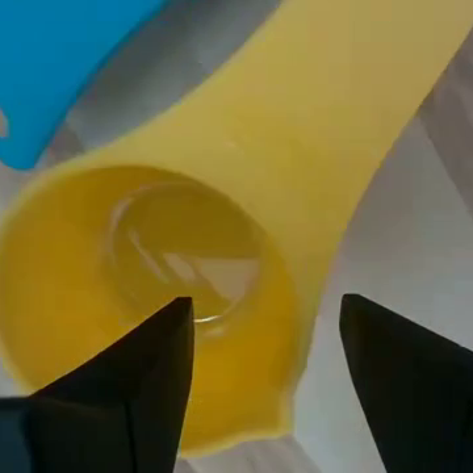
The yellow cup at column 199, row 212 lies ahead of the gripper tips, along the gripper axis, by 32 millimetres.
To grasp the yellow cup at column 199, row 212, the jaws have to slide left.
